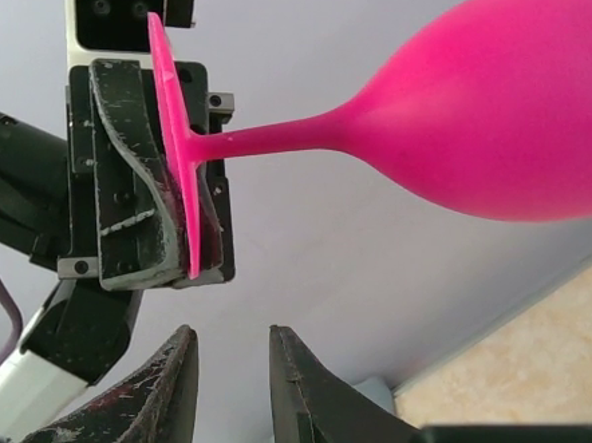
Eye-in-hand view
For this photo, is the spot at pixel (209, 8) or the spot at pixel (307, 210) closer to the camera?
spot at pixel (209, 8)
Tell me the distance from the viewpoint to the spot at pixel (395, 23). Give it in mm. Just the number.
630
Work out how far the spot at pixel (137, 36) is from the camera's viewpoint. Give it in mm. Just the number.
254
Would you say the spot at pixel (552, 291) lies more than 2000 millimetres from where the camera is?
nope
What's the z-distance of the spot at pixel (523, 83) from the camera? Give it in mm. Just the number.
144
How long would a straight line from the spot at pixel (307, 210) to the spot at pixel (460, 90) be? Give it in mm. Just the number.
558
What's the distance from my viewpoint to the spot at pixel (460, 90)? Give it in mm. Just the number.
147
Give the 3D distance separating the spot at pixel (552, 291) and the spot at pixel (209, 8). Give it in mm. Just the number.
573
